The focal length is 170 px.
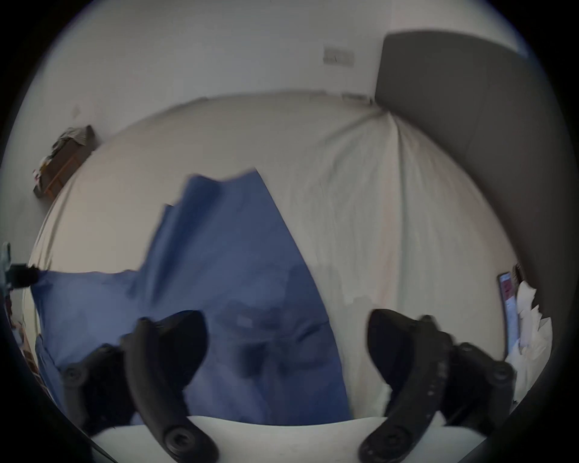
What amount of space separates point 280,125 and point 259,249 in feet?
1.05

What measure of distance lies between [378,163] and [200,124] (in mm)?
467

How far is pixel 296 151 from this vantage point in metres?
0.28

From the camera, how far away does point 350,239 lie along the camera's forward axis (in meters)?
0.18

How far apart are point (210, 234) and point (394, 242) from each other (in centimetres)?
20.9

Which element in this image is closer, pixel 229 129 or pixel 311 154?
pixel 311 154

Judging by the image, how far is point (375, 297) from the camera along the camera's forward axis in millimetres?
141

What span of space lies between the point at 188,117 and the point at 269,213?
22.30 inches

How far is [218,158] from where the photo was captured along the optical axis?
267 mm

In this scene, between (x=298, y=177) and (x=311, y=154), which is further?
(x=311, y=154)

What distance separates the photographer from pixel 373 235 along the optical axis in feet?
0.59

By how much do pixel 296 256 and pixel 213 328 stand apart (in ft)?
0.41

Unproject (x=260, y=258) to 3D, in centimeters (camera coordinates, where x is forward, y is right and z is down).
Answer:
(16.2, -2.8, 2.6)

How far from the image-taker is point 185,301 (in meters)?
0.17

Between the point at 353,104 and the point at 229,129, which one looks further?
the point at 353,104

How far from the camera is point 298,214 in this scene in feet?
0.64

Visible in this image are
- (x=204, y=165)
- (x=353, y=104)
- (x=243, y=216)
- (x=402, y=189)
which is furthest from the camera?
(x=353, y=104)

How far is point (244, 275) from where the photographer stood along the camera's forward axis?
0.498 feet

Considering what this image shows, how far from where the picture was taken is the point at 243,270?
0.15 m

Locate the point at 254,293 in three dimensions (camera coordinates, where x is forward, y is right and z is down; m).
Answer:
(0.148, -0.031, 0.056)

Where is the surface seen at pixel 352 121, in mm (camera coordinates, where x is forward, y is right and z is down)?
(388, 174, -304)

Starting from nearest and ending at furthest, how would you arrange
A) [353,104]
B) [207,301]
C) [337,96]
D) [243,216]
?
[207,301] → [243,216] → [353,104] → [337,96]

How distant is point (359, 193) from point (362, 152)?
4.92 inches
